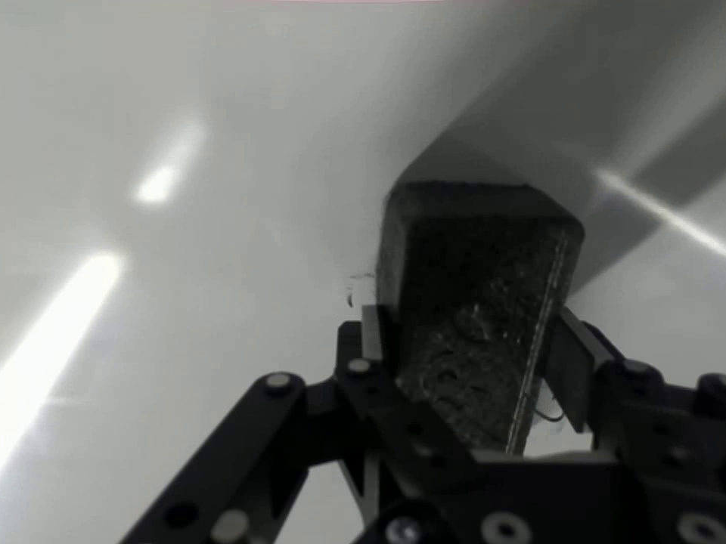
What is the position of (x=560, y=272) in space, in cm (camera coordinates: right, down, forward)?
(5.4, 0.0, 14.2)

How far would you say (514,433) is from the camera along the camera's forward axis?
160 mm

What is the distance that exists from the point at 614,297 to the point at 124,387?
0.623 feet

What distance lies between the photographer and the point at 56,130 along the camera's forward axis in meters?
0.159

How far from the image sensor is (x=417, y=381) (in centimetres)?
15.0

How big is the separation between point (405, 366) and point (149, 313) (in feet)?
0.323

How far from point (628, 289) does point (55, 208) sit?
20.4cm

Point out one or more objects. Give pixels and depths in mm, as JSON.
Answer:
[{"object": "black block-shaped eraser", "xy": [481, 280], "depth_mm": 142}]

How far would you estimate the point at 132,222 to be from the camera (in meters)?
0.173

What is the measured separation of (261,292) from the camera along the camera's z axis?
188 mm

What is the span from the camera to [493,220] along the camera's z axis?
13.5cm

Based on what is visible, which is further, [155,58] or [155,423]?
[155,423]

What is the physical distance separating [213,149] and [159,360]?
84mm

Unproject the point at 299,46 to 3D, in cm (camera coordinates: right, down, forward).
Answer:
(-1.9, -6.7, 15.4)

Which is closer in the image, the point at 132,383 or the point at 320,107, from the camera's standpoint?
the point at 320,107

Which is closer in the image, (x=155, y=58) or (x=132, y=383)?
(x=155, y=58)

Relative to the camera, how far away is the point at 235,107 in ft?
0.526

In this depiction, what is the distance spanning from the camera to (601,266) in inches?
7.50
